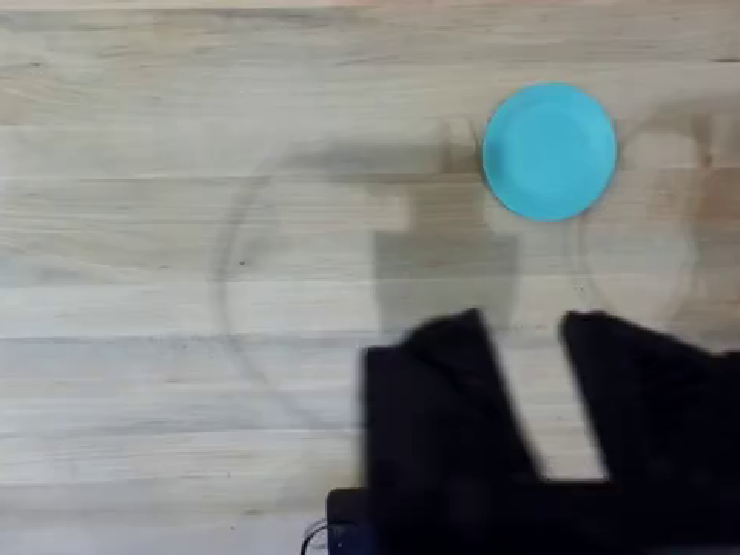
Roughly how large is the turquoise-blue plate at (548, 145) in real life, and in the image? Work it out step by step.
Actual size: about 11.4 cm
Edges: (548, 84), (548, 219)
Size in the image = 219 - 84 = 135 px
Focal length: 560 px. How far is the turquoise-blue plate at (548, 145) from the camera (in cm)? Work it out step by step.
Distance = focal length * actual size / size in the image = 560 * 11.4 / 135 = 47.3 cm
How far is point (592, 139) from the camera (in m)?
0.481
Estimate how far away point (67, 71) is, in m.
0.471
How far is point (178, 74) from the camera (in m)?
0.473
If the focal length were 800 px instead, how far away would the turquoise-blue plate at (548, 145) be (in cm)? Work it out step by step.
Distance = focal length * actual size / size in the image = 800 * 11.4 / 135 = 67.6 cm
